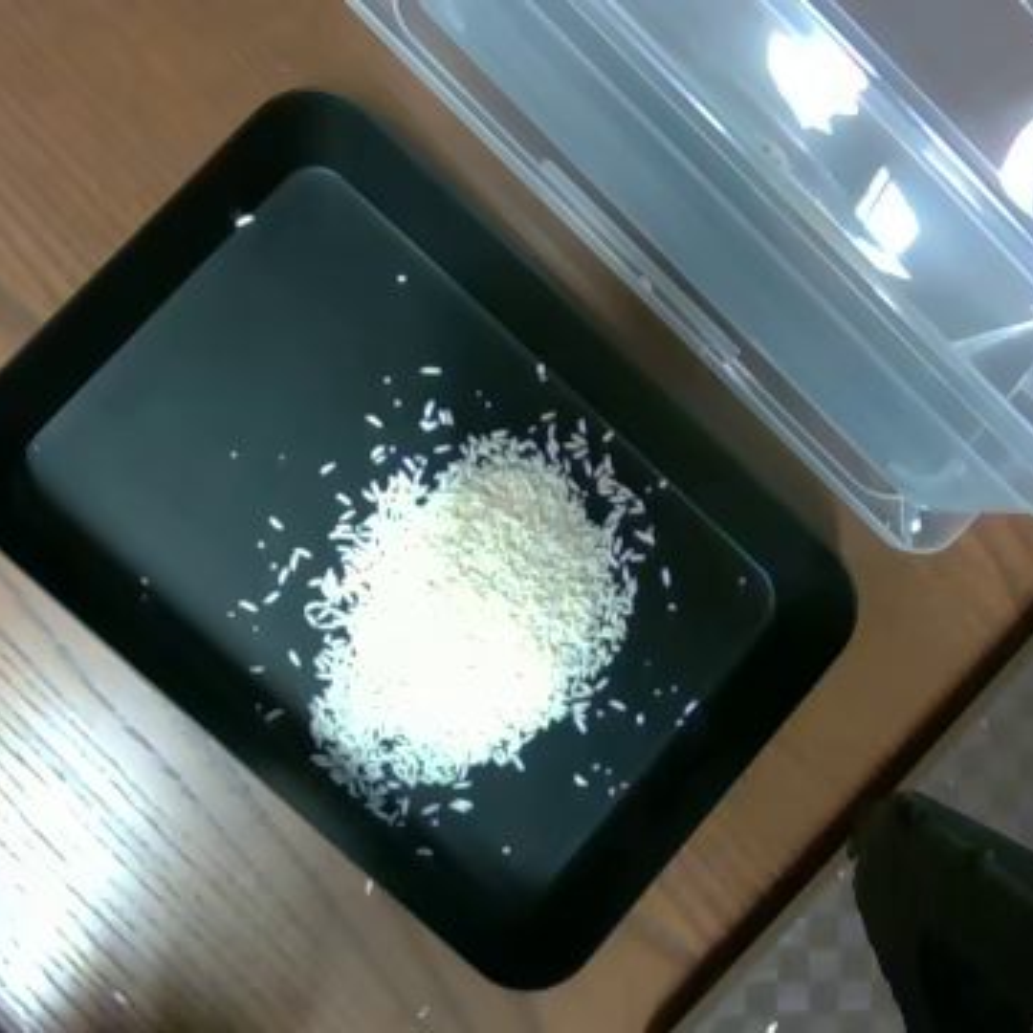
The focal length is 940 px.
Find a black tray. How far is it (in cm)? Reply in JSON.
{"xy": [153, 431], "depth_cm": 34.0}
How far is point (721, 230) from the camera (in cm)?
30.3
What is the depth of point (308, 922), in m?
0.339
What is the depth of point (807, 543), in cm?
35.6
